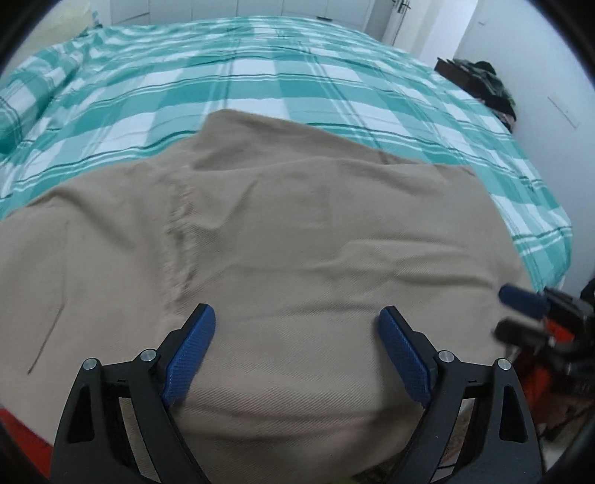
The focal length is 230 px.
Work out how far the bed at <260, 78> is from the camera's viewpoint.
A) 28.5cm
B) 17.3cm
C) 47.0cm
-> A)
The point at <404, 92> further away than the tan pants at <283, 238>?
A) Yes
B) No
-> A)
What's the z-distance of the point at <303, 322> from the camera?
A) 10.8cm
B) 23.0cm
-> A)
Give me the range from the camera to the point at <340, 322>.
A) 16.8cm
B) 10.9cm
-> B)
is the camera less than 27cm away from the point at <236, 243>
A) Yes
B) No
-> A)
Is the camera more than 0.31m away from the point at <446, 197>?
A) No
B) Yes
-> A)
